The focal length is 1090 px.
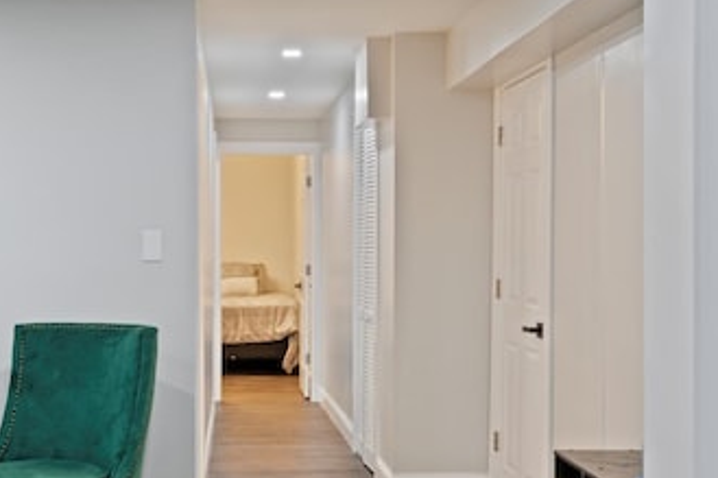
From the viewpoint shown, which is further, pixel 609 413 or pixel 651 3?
pixel 609 413

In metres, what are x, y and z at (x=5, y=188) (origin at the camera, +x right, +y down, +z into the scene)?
(-1.46, -0.21, 4.36)

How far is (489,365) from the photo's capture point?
18.0 ft

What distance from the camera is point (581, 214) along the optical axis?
4306mm

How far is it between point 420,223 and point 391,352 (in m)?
0.65

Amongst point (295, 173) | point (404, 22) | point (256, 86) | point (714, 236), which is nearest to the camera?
point (714, 236)

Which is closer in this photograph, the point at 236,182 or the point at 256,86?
the point at 256,86

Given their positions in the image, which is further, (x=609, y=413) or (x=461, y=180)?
(x=461, y=180)

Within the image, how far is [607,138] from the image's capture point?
4.06 metres

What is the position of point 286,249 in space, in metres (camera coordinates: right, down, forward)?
(-0.79, 0.12, 11.91)

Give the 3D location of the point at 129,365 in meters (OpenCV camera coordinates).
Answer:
(-0.85, 0.47, 3.99)

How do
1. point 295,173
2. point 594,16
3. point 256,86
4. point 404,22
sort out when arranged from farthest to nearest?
point 295,173
point 256,86
point 404,22
point 594,16

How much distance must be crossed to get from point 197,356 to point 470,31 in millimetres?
1902

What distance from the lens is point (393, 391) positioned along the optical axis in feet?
17.8

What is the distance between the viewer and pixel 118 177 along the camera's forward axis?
4.42 meters

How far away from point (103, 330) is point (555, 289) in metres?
1.84

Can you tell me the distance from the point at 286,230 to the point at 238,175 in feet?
2.61

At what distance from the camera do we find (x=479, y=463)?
5.49 metres

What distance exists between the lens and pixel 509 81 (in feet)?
17.0

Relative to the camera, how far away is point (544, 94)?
15.3 feet

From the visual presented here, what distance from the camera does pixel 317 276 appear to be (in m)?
9.05

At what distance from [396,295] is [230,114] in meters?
3.72

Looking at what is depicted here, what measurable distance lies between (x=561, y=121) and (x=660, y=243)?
2049 mm
